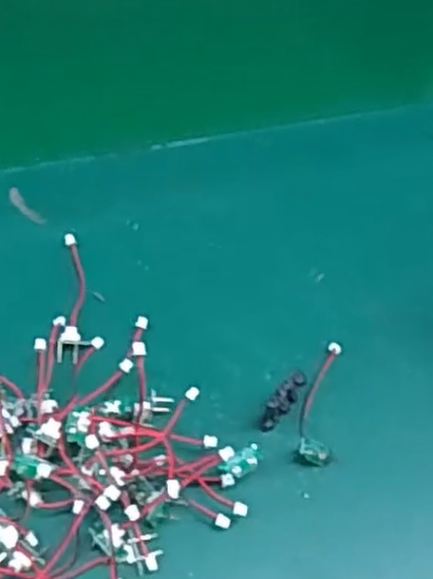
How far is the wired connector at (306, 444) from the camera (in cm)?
31.6
